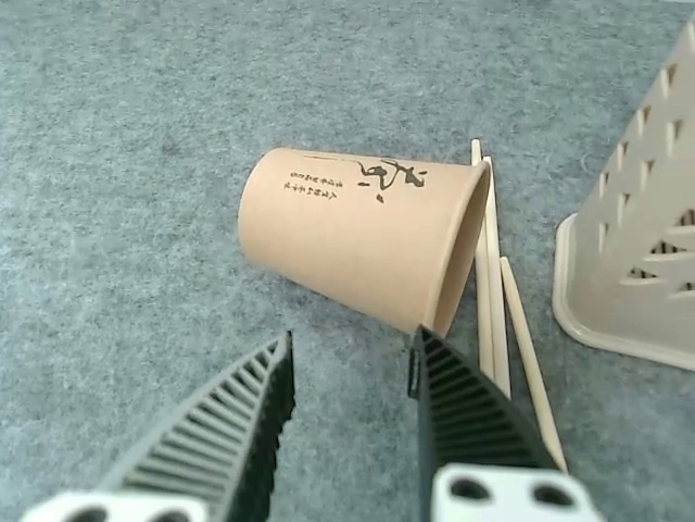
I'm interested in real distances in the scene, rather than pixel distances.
**Question:** Say how far the point at (652, 200) is from the point at (174, 317). A rough figure will do.
**Answer:** 19 cm.

**Question:** Compute the norm of the vector from the point at (348, 36) to the point at (611, 61). A rough figure will do.
**Answer:** 16 cm.

**Question:** How far does the camera sit from the point at (611, 61)? A rough figure will do.
**Answer:** 29 cm.

**Question:** Kindly provide the distance between the point at (89, 257) and the point at (249, 278). A rough figure will do.
**Answer:** 8 cm.

**Question:** Quick one: depth of the point at (232, 157)? A rough figure will do.
**Answer:** 27 cm.

**Question:** nearer the camera? the point at (348, 36) or the point at (89, 257)
**Answer:** The point at (89, 257).

**Question:** Tell me how far into the scene the point at (652, 200) sits, measured from the camera. A rough figure will do.
**Answer:** 15 cm.

**Question:** Tell me the distance between the camera and the point at (174, 317). A rough figure will do.
**Answer:** 22 cm.

